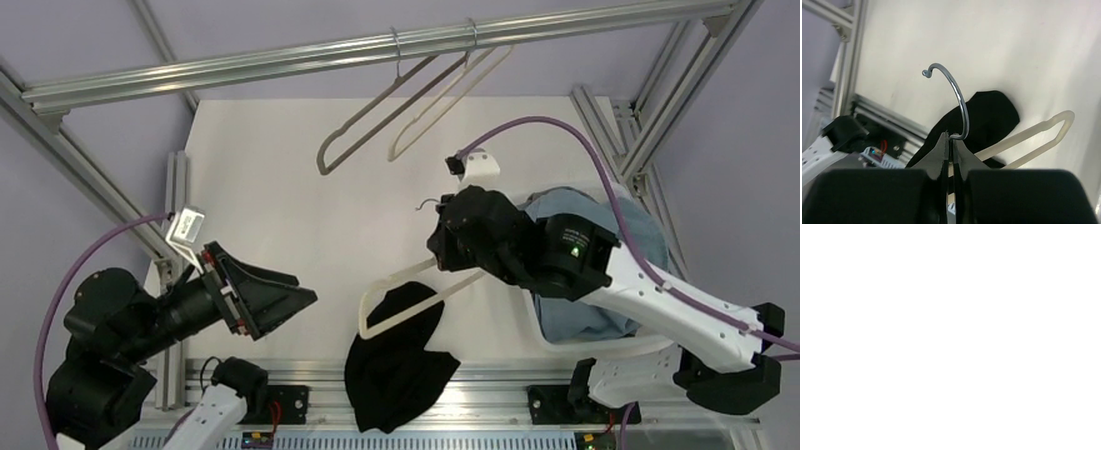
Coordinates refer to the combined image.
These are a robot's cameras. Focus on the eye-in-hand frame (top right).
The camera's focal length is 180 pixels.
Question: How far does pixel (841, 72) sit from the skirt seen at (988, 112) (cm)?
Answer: It comes to 48.5 cm.

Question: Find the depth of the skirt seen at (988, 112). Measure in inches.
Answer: Depth: 15.6 in.

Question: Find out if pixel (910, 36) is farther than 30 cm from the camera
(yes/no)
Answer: Yes.

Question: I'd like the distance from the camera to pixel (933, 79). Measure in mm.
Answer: The camera is 497 mm from pixel (933, 79).

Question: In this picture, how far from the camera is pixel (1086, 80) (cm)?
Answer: It's about 37.2 cm away.

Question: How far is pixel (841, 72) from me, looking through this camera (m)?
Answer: Close to 0.573 m.

